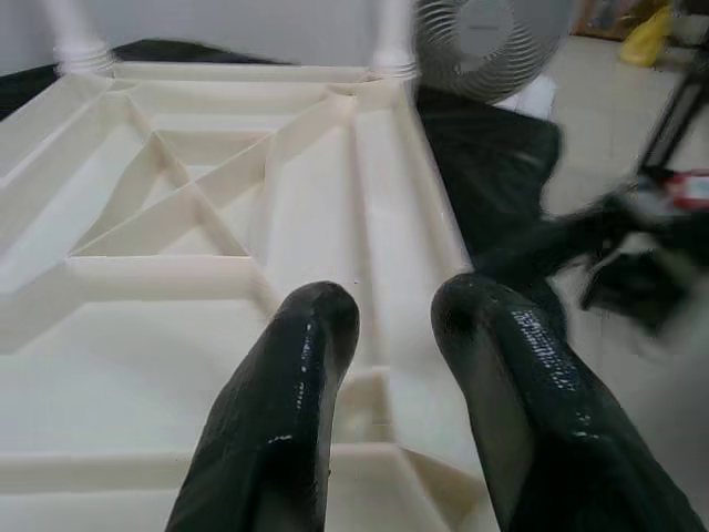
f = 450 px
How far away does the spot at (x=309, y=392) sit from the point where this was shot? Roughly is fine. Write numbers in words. Six centimetres.
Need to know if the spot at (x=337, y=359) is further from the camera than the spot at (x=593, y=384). Yes.
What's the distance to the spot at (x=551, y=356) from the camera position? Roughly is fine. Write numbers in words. Six centimetres.
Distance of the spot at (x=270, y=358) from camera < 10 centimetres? Yes.
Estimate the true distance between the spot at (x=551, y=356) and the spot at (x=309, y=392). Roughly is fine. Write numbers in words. Three centimetres.
